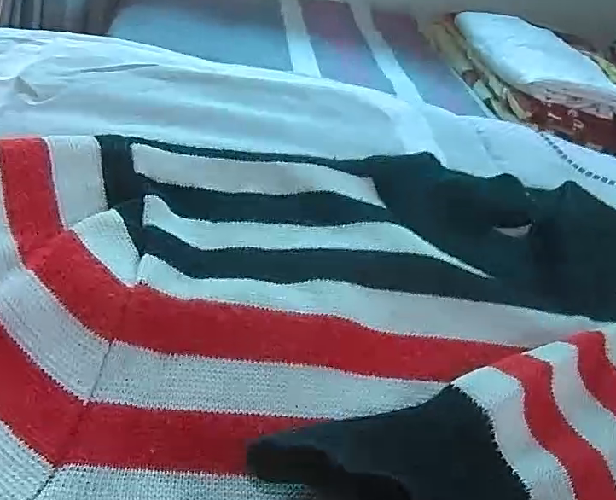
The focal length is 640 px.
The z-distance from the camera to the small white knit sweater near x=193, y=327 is 18.7 centimetres.
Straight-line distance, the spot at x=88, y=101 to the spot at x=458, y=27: 146.3 centimetres.
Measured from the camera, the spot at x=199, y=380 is 17.2 centimetres away.
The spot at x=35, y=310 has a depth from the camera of 17.5 centimetres.
